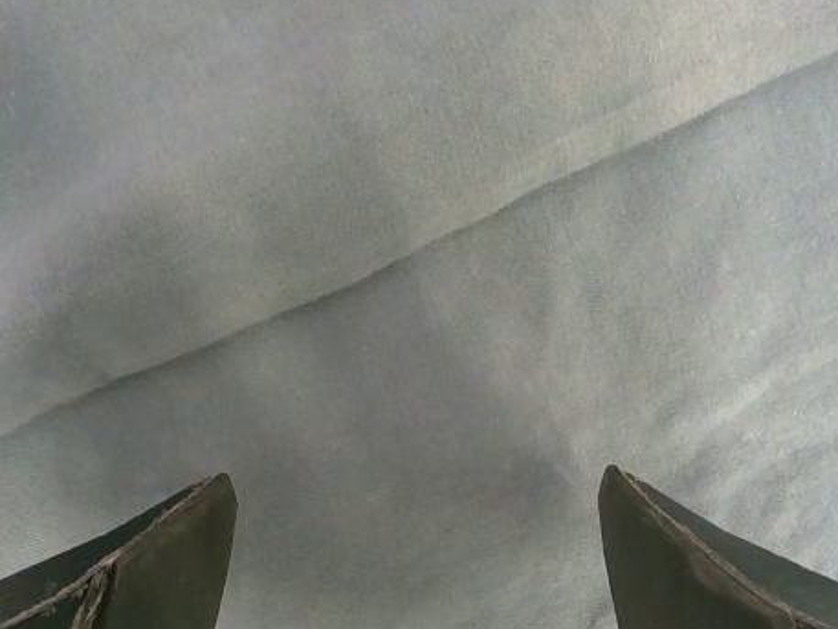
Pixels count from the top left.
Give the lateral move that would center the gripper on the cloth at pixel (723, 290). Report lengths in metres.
0.069 metres right
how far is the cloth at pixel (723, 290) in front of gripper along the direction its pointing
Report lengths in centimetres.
4.0 centimetres
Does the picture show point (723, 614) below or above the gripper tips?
below
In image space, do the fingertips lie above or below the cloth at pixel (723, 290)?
below
